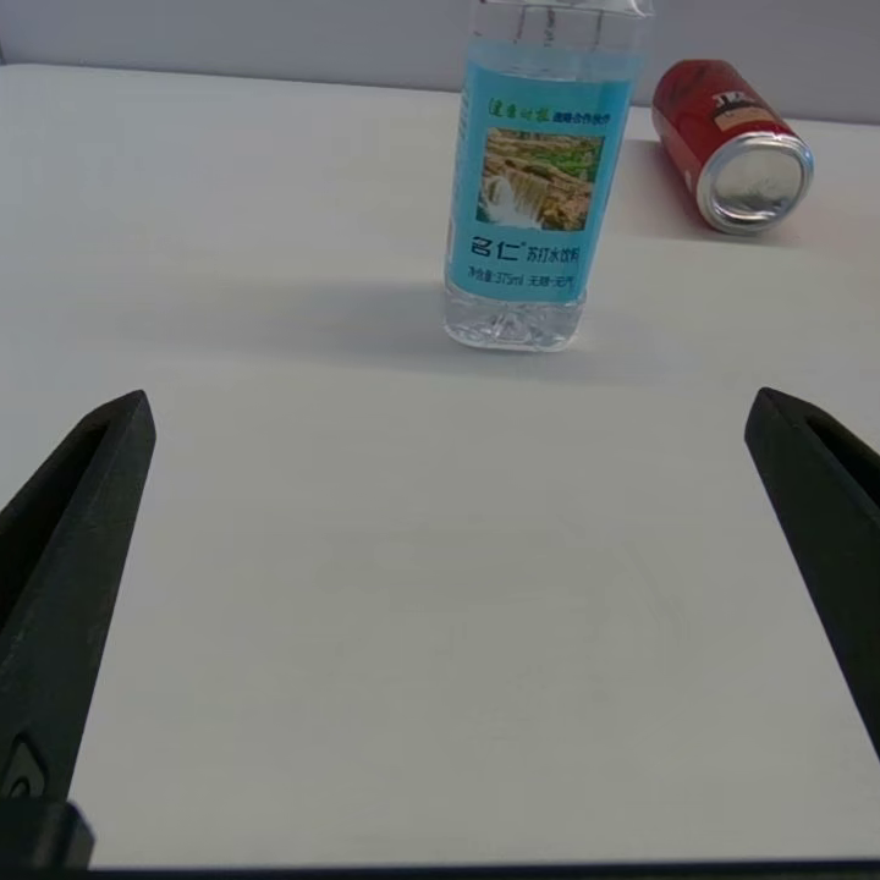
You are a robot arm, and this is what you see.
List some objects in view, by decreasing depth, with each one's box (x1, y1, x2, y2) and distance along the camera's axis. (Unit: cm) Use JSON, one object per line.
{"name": "red soda can", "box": [651, 60, 814, 233], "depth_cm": 39.8}
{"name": "clear plastic water bottle", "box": [445, 0, 650, 351], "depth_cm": 25.8}

